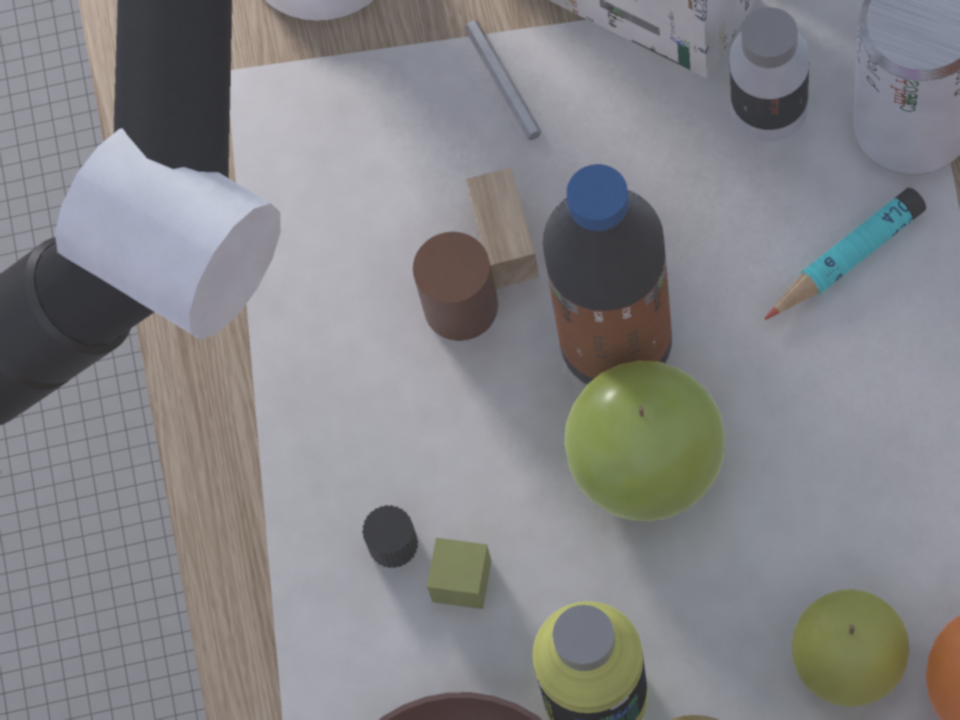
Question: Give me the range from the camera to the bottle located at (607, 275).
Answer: approximately 1.47 m

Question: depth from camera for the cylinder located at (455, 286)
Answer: approximately 1.57 m

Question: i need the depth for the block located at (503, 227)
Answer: approximately 1.61 m

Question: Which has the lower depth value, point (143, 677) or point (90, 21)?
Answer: point (90, 21)

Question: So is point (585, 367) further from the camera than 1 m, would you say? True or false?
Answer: true

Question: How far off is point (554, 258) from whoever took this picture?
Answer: approximately 1.48 m

